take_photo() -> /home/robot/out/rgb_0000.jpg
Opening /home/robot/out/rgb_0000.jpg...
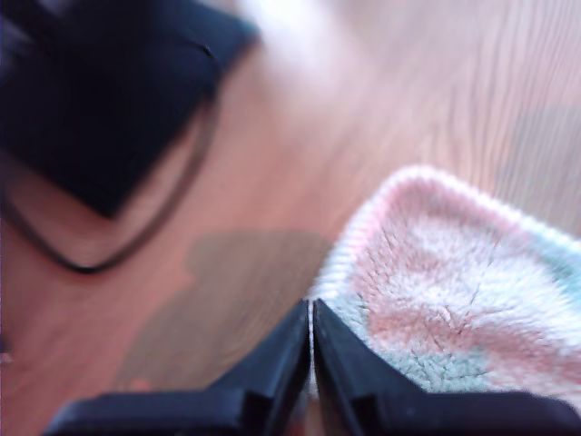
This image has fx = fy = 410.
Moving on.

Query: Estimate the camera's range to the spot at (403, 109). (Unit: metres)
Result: 0.267
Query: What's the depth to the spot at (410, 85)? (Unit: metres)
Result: 0.273
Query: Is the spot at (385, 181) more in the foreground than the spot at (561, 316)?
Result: No.
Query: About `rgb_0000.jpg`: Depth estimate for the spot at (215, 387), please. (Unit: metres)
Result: 0.080
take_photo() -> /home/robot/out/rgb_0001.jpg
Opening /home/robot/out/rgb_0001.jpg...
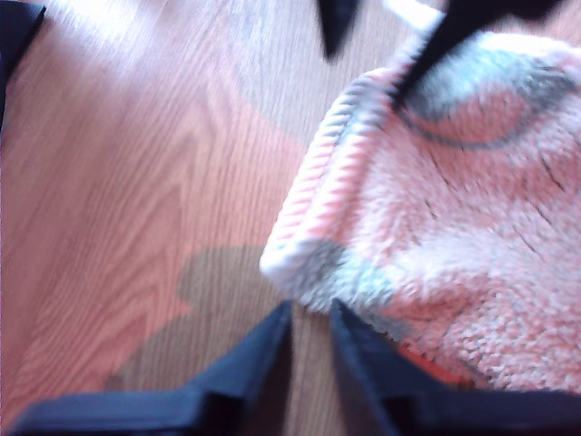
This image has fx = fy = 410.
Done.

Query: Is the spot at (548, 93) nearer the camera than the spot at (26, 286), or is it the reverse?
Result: spot at (548, 93)
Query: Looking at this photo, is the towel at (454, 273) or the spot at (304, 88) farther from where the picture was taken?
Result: spot at (304, 88)
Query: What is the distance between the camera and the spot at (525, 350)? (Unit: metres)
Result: 0.168
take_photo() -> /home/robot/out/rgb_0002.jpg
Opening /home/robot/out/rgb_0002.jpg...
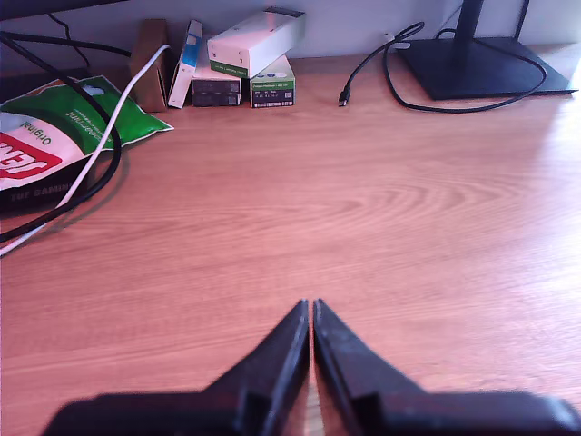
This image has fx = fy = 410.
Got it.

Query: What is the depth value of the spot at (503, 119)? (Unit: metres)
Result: 0.438
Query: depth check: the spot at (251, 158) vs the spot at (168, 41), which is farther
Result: spot at (168, 41)
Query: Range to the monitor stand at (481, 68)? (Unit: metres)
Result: 0.517
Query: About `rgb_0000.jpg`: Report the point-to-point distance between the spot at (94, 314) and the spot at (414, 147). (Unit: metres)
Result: 0.222
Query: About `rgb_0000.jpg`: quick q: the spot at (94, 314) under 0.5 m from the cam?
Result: Yes.
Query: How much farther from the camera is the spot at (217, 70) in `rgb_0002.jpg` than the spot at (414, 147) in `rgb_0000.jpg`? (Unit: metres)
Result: 0.202
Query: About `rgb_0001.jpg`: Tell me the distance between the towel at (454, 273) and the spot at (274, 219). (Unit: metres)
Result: 0.093
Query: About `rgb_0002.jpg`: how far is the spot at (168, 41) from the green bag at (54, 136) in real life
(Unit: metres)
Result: 0.215
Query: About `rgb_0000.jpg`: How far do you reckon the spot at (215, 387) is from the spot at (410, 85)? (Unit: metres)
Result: 0.246
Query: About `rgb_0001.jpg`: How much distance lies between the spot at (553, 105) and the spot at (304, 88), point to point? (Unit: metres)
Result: 0.126
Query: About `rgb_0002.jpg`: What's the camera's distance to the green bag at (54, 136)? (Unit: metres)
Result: 0.375
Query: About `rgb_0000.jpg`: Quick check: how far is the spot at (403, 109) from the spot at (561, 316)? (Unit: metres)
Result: 0.149
